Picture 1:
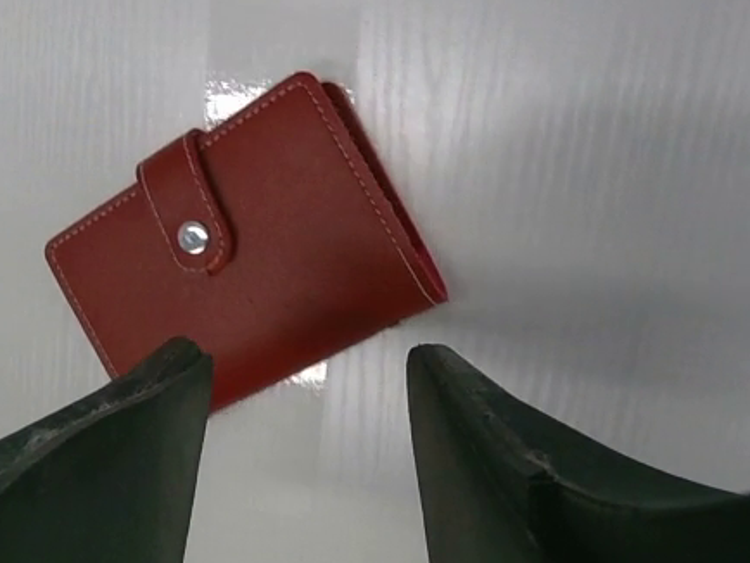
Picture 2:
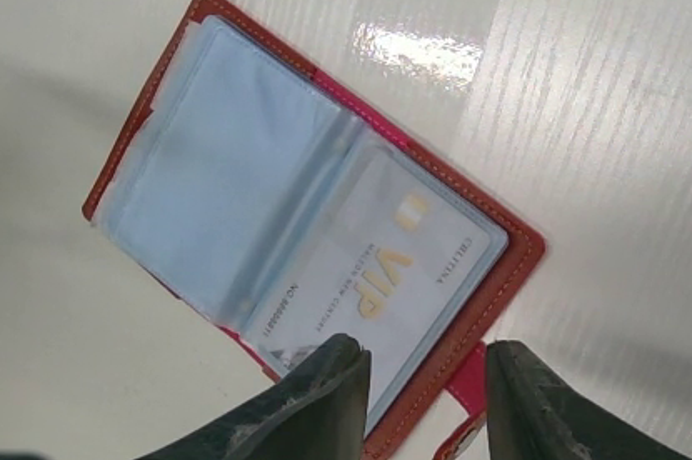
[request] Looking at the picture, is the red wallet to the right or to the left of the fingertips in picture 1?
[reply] Left
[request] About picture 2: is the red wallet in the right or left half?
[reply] Right
